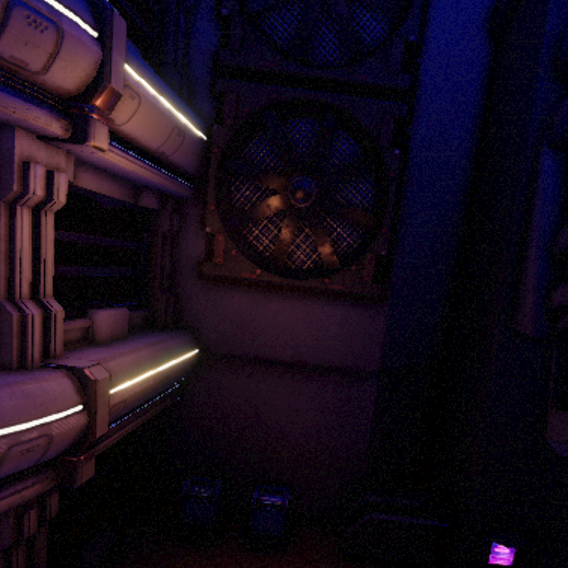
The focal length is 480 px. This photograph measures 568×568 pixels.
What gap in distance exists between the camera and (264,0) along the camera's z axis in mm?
10905

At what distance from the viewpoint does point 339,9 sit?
1068 centimetres

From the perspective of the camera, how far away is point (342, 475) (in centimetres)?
1154

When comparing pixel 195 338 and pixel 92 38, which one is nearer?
pixel 92 38

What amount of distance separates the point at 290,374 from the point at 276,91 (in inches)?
243

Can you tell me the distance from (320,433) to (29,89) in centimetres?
869

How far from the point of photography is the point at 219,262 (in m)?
10.9

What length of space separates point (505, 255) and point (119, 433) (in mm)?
7987

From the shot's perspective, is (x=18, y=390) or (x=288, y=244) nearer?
(x=18, y=390)

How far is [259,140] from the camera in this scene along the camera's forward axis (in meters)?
11.3

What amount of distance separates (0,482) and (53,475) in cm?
75

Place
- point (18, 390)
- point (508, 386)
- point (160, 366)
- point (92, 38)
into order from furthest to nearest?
point (160, 366)
point (508, 386)
point (92, 38)
point (18, 390)

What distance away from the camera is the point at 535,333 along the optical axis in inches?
309

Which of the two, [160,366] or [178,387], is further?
[178,387]

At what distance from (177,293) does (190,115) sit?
13.0ft

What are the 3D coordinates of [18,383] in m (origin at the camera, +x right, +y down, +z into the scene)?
(-3.15, 1.27, 6.25)

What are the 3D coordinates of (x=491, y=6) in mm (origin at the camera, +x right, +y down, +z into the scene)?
(5370, -6894, 12846)

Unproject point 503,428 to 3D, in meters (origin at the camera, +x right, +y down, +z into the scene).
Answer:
(4.30, 2.83, 8.60)

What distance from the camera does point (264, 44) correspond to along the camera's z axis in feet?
35.3

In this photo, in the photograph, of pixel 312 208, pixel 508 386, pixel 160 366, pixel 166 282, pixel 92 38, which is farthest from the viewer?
pixel 166 282

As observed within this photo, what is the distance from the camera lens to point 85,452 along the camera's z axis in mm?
7117

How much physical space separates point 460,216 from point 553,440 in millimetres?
7606

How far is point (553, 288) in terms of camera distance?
8.03m
